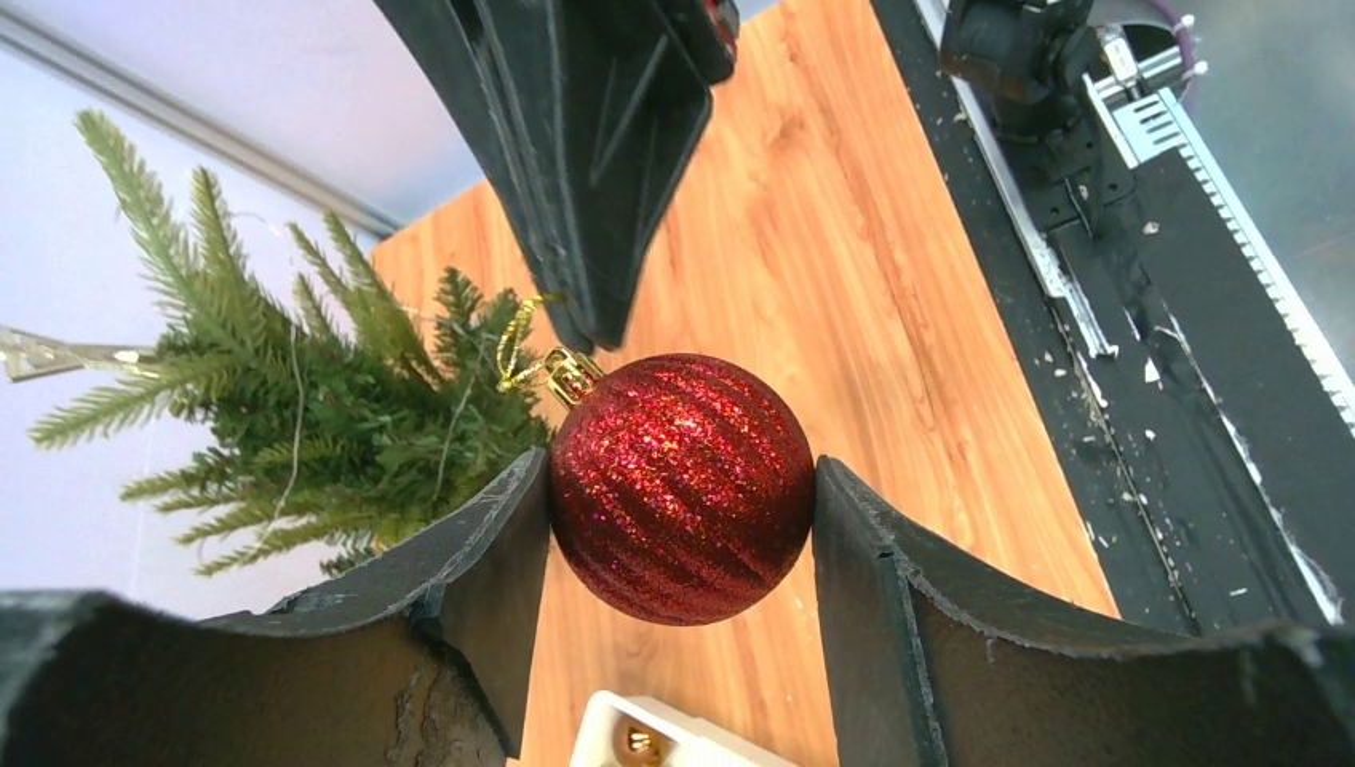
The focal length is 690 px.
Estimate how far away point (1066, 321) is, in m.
0.502
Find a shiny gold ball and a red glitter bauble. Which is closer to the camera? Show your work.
Shiny gold ball: pixel (641, 739), depth: about 53.1 cm
Red glitter bauble: pixel (679, 451), depth: about 12.6 cm
Depths: 12.6 < 53.1
Closer: red glitter bauble
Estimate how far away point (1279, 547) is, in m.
0.412
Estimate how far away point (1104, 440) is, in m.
0.473
